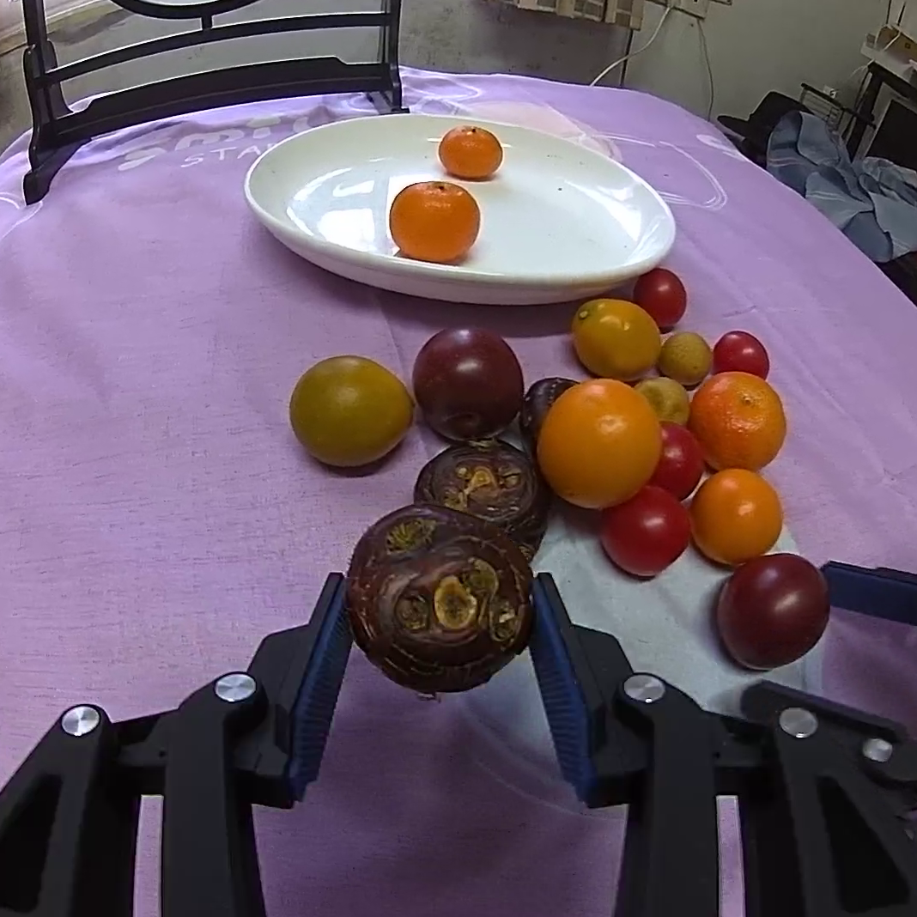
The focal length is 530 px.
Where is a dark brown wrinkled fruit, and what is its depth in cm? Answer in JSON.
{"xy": [438, 597], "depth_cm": 10.6}
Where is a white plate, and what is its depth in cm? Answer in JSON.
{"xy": [572, 224], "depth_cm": 30.9}
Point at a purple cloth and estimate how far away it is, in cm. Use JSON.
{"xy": [57, 410], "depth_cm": 18.8}
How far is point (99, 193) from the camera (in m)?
0.31
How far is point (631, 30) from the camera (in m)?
0.86
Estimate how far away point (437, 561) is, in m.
0.11
